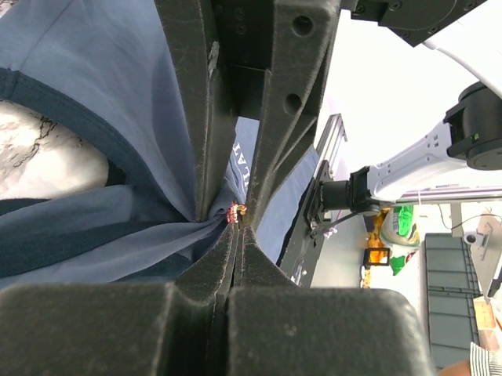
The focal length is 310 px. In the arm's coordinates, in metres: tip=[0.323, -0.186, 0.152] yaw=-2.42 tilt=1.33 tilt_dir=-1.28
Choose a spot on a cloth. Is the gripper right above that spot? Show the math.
Cloth: at (84, 63)
Where the gripper would land: (140, 235)
Offset right in the picture ≈ -0.028 m
Offset up in the picture ≈ 0.115 m
Picture right, in the arm's axes = (cos(yaw), sin(yaw)) = (cos(-2.42), sin(-2.42)) = (-0.751, -0.661)
Picture up, in the arm's axes = (-sin(yaw), cos(yaw)) = (0.661, -0.751)
Move = offset right * picture right + offset up * picture up = -0.028 * (-0.751, -0.661) + 0.115 * (0.661, -0.751) = (0.097, -0.068) m
Goal = tip + move = (0.323, -0.186) + (0.097, -0.068) = (0.420, -0.254) m
Length of the move = sqrt(0.097^2 + (-0.068)^2) = 0.118 m
Lined up (within 0.02 m)? 0.118 >= 0.02, so no
